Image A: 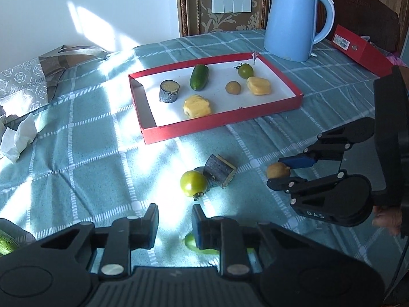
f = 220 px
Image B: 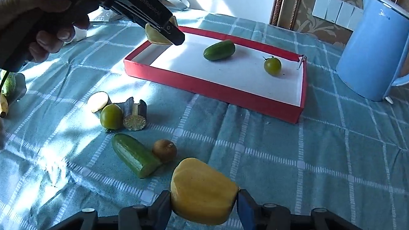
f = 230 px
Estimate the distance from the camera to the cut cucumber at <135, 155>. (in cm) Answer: 25.9 cm
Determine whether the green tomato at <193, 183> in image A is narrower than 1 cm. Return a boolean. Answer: False
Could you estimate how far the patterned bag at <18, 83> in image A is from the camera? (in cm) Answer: 38.6 cm
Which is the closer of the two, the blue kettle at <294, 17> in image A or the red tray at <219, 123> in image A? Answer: The red tray
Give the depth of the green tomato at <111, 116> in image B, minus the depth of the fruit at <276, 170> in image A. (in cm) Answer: 4.8 cm
